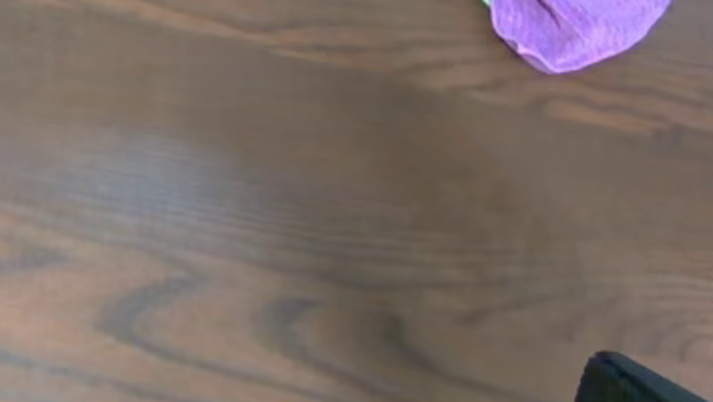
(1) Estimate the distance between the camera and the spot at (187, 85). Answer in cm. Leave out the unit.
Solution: 44.0
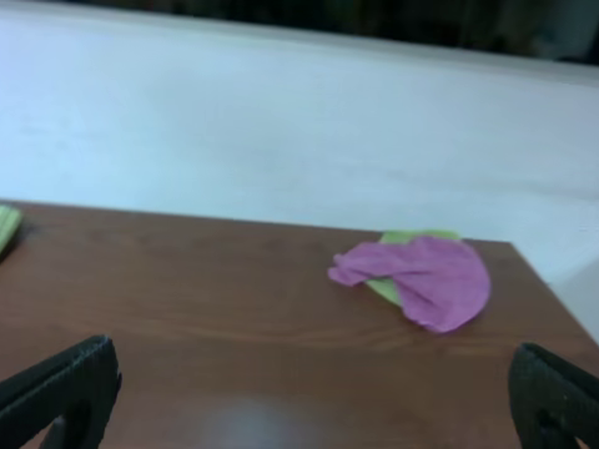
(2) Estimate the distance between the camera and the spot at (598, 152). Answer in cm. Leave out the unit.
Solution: 83.2
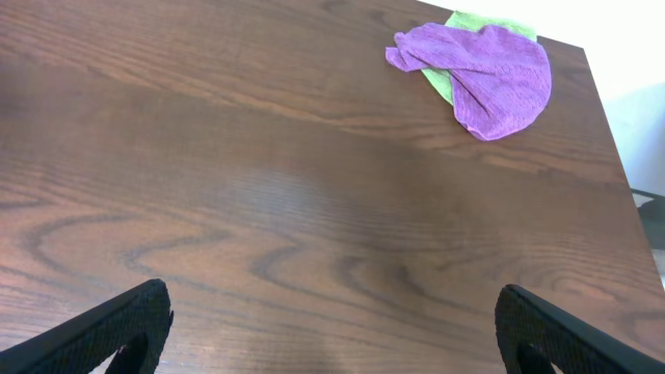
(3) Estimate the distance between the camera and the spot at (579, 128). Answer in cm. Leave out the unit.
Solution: 59.2
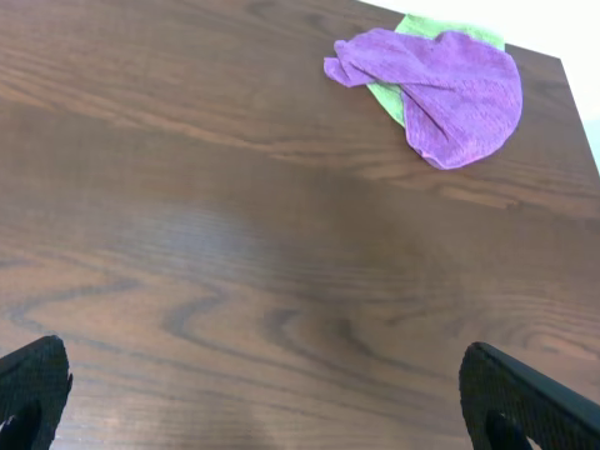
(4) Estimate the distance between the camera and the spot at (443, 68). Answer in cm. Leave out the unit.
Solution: 59.1
